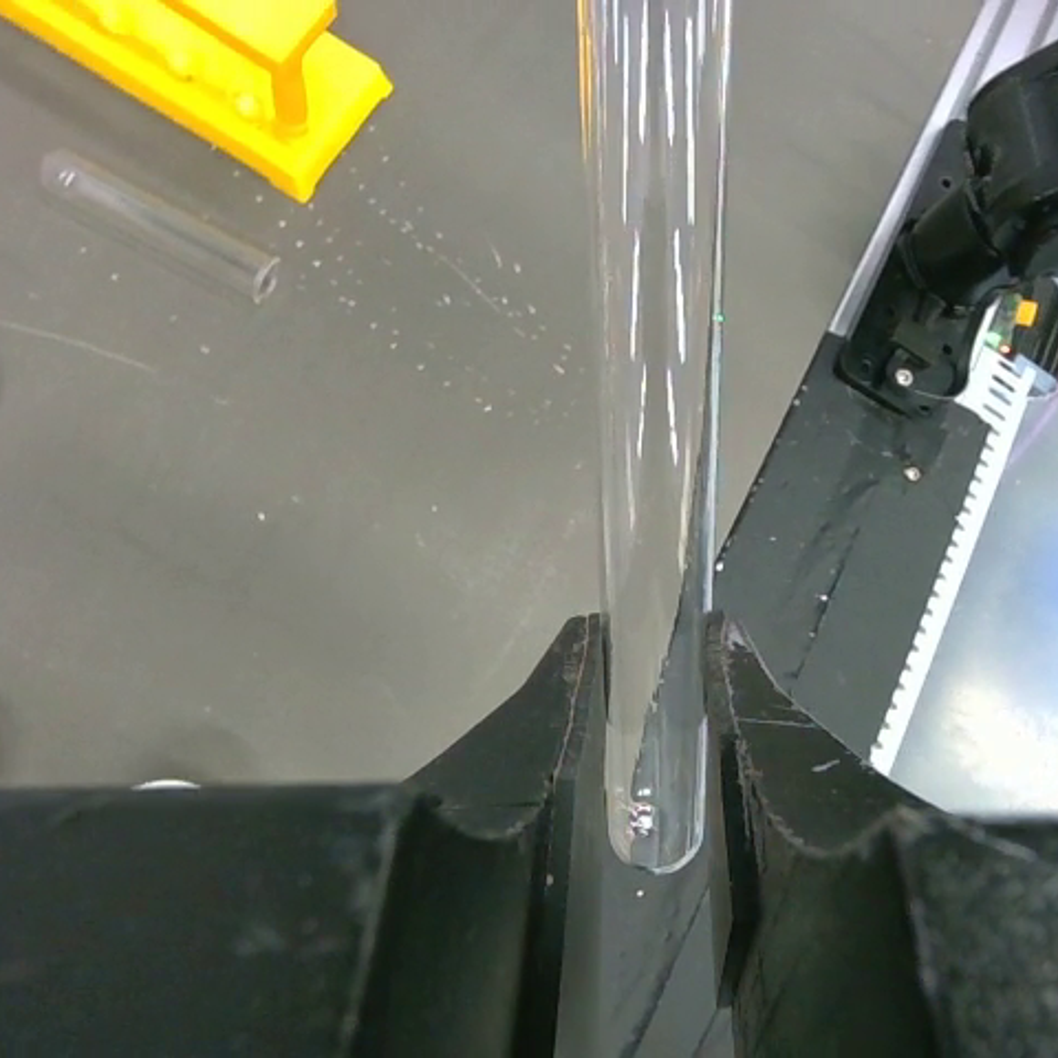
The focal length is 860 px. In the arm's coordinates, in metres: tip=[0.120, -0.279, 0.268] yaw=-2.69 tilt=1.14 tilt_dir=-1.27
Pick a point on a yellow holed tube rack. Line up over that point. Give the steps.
Yellow holed tube rack: at (305, 100)
Where the gripper would land: (658, 641)
Error right in the image ≈ -0.097 m
Error up in the image ≈ 0.251 m
Image right, in the arm's axes = (cos(yaw), sin(yaw)) = (cos(-2.69), sin(-2.69)) = (-0.900, -0.436)
Image up, in the arm's axes = (-sin(yaw), cos(yaw)) = (0.436, -0.900)
Move = error right · image right + error up · image up = -0.097 · (-0.900, -0.436) + 0.251 · (0.436, -0.900) = (0.197, -0.184) m
Goal = tip + move = (0.120, -0.279) + (0.197, -0.184) = (0.317, -0.463) m
Distance to move = √(0.197² + (-0.184)²) = 0.270 m
Lined up before the move (within 0.02 m)? 0.270 ≥ 0.02, so no
